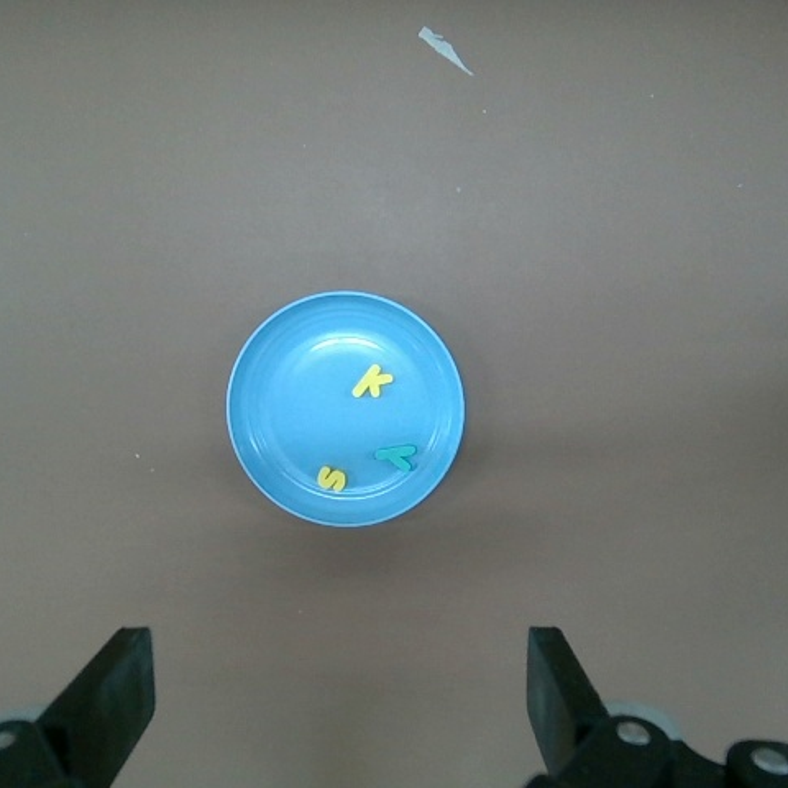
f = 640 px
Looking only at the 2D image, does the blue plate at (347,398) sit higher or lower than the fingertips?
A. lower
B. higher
B

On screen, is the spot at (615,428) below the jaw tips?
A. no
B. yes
A

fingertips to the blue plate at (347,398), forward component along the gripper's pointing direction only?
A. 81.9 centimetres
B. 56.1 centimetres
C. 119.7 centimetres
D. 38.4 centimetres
D

